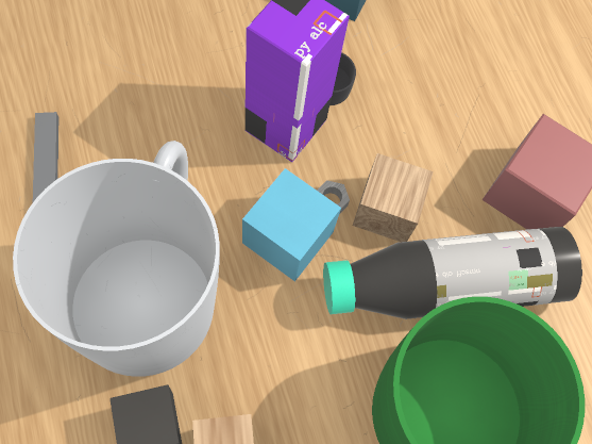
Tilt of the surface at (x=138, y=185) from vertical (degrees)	3
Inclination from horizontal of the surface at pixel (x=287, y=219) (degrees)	0
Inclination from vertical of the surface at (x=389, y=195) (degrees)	90
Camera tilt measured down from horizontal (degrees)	68
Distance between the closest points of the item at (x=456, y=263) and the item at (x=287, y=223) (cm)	1.0
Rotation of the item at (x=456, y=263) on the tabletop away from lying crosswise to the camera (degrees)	7
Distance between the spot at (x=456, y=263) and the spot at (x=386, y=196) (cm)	5.7
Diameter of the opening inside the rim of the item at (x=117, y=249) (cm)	9.1
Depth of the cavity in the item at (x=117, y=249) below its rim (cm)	9.8
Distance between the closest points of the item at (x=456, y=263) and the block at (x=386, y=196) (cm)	0.7
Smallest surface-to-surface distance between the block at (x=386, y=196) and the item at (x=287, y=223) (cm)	1.3
